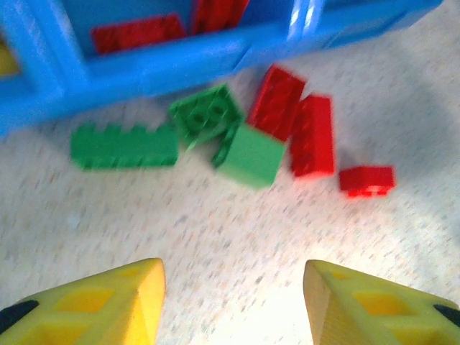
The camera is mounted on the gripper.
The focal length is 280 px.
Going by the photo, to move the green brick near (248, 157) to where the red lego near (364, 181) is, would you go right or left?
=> right
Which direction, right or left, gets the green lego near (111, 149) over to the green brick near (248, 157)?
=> right
